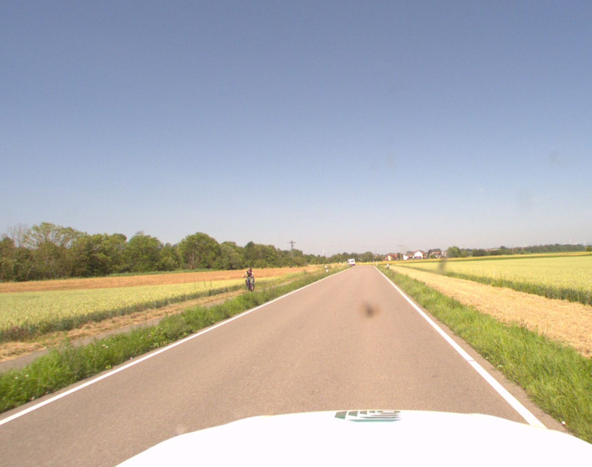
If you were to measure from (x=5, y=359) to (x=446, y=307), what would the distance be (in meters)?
10.2

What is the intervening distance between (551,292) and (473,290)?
438 centimetres

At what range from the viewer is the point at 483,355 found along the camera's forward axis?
5.76m

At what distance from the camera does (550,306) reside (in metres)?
13.4

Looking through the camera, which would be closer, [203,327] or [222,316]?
[203,327]

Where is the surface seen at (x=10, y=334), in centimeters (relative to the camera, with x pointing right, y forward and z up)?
(-741, 1203, -271)

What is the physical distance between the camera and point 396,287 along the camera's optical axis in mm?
20615

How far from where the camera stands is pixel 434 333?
7.72m

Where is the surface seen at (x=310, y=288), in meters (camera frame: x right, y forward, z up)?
(0.98, 23.41, -3.16)

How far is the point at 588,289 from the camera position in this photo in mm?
13192

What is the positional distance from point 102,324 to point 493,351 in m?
12.8

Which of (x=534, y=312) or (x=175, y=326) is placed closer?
(x=175, y=326)

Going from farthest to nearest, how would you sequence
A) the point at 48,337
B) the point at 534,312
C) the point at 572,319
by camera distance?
the point at 48,337 > the point at 534,312 > the point at 572,319

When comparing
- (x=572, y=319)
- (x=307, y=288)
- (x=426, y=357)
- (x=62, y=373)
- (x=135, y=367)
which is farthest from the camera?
(x=307, y=288)

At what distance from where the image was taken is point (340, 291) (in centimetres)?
1928

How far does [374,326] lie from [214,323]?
4.70 m

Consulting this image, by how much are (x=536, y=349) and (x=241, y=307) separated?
1060 cm

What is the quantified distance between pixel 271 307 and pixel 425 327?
22.4 ft

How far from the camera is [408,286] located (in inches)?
688

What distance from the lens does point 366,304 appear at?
522 inches

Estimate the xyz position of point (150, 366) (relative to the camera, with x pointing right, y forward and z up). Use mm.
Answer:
(-2258, 6836, -2109)

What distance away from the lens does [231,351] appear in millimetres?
7256
